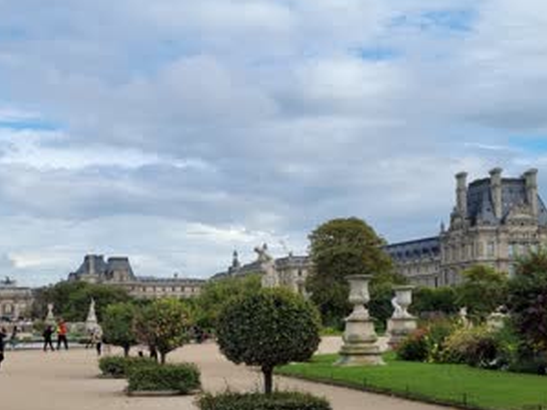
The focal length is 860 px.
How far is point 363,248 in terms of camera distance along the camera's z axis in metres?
75.8

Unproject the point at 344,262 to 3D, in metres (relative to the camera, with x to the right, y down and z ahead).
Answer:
(6.21, 5.14, 75.13)

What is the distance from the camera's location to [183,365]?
19.5m

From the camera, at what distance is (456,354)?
25005 mm

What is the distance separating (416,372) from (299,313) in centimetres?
1099

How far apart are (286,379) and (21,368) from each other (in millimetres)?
10773

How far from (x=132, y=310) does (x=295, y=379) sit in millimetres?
6122

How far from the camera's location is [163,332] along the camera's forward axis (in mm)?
19969

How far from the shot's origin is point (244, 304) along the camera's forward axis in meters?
11.9

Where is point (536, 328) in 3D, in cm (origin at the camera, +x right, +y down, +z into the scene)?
(644, 304, 2093)

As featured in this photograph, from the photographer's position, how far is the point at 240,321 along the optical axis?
11.9m

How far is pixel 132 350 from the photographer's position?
39.8 metres

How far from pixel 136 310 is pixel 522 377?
10.6 meters

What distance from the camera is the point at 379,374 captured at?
21.8 m

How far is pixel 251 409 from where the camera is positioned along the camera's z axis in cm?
1050

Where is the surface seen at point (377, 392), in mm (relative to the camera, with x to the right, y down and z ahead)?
(2245, 4052, 18232)
